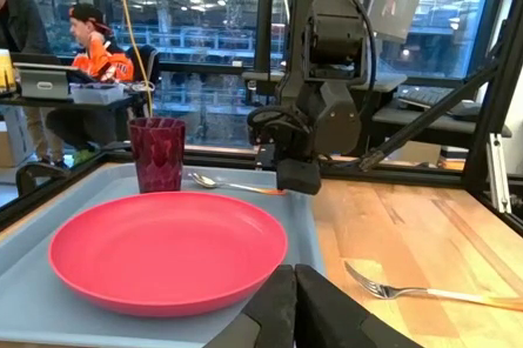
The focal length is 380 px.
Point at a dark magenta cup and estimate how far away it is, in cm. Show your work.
Position in the image: (156, 133)
Edges: (134, 155), (182, 155)
Size in pixels = 182 − 134 = 48 px
True size ≈ 7.5 cm
Depth = focal length × true size ÷ size in pixels = 380 × 7.5 ÷ 48 = 59.4 cm
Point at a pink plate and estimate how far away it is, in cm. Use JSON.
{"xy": [162, 253], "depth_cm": 46.2}
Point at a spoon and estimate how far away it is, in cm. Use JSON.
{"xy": [207, 182], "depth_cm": 68.1}
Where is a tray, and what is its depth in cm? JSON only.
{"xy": [6, 301], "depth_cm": 36.3}
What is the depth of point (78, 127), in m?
2.300
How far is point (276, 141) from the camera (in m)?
0.556
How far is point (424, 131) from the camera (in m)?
1.026
